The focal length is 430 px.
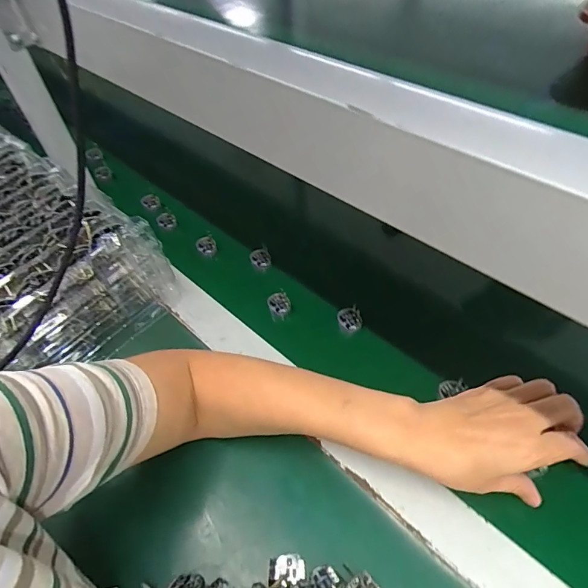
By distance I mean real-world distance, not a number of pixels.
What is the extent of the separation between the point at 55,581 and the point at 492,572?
311 mm

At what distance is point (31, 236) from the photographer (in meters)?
0.476

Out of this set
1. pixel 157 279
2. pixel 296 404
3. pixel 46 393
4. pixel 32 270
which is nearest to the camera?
pixel 46 393

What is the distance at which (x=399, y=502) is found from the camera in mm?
371

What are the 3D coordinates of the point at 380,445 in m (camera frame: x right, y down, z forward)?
(0.068, 0.119, 0.339)

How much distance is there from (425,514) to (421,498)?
12 millimetres

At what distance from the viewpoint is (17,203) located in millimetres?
514

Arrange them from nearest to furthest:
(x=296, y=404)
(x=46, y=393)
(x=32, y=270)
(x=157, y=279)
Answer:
1. (x=46, y=393)
2. (x=296, y=404)
3. (x=32, y=270)
4. (x=157, y=279)

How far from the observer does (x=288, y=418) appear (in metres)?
0.366

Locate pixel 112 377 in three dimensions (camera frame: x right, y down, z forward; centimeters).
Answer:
(-13.7, 6.3, 32.4)

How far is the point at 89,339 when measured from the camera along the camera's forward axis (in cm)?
46.5

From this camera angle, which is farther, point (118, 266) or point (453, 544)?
point (118, 266)

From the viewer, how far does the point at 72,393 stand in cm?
29.1

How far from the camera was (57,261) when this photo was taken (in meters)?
0.450

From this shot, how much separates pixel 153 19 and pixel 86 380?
29.9cm

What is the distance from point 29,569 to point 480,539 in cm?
32.2

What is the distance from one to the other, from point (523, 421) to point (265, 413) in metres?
0.205

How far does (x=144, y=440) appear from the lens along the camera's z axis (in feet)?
1.070

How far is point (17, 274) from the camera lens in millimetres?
442

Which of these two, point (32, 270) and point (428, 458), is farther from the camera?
point (32, 270)

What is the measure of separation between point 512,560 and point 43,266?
0.504m

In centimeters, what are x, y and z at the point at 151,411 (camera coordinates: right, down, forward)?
(-10.9, 9.0, 32.9)

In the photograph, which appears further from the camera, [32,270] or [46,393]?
[32,270]
